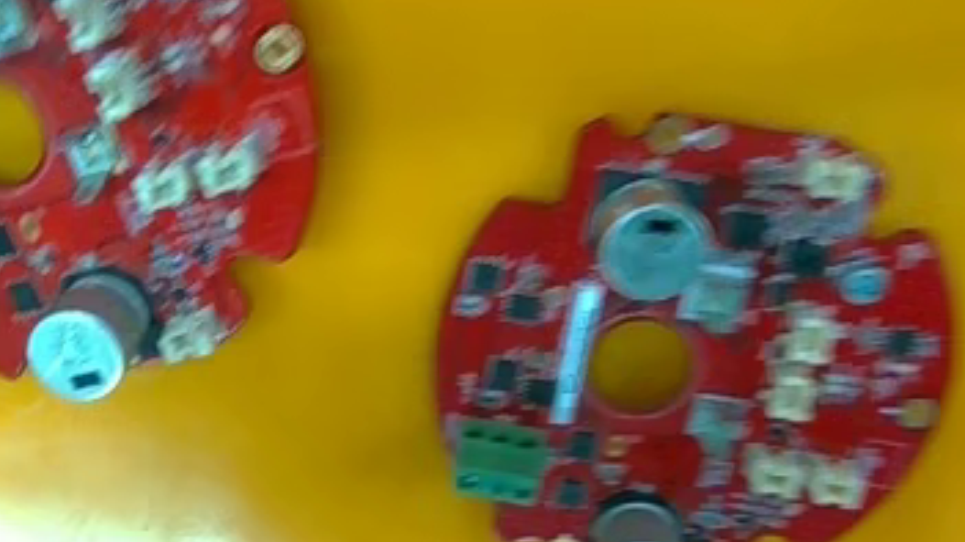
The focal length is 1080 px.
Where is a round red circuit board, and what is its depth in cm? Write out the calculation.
Pixel: (815, 367)
Endpoints: (498, 526), (882, 179)
Size in the image = sqrt((882 - 498)**2 + (526 - 179)**2) = 518 px
True size ~ 9.4 cm
Distance from the camera = focal length * true size / size in the image = 1080 * 9.4 / 518 = 19.6 cm
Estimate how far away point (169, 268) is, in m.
0.182
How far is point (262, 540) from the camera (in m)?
0.222
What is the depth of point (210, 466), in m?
0.214
